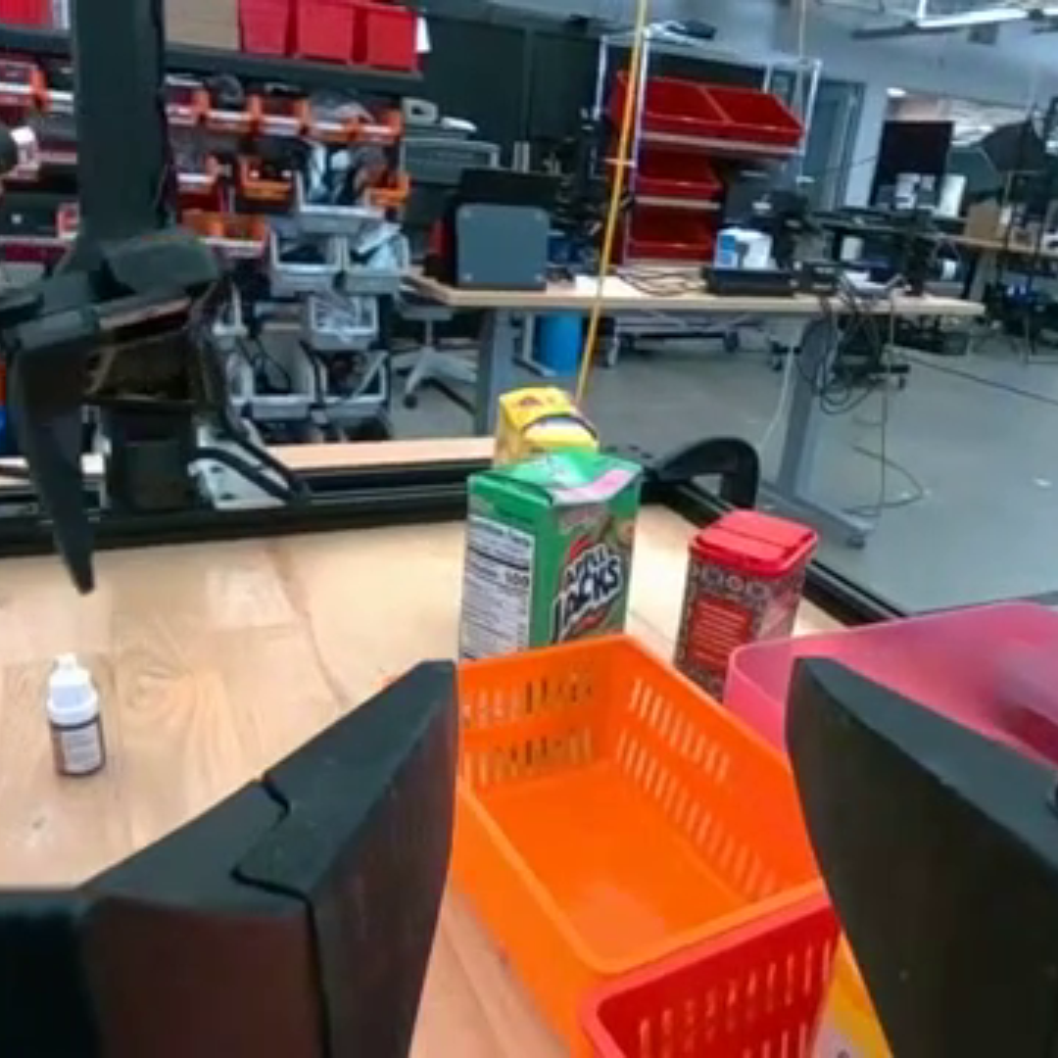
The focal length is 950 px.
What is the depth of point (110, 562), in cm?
55.3
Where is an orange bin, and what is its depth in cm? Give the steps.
Location: (630, 847)
Opposite edges: (466, 893), (732, 719)
Apparent size = √((732 - 466)² + (893 - 719)²) = 318 px
Physical size ≈ 11.3 cm
Distance from the camera = focal length · physical size / apparent size = 950 · 11.3 / 318 = 33.8 cm
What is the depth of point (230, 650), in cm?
47.4
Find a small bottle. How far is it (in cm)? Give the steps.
Location: (69, 686)
Opposite edges: (65, 657), (82, 773)
Apparent size = √((82 - 65)² + (773 - 657)²) = 117 px
Physical size ≈ 4.6 cm
Distance from the camera = focal length · physical size / apparent size = 950 · 4.6 / 117 = 37.4 cm
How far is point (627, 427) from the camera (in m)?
3.681
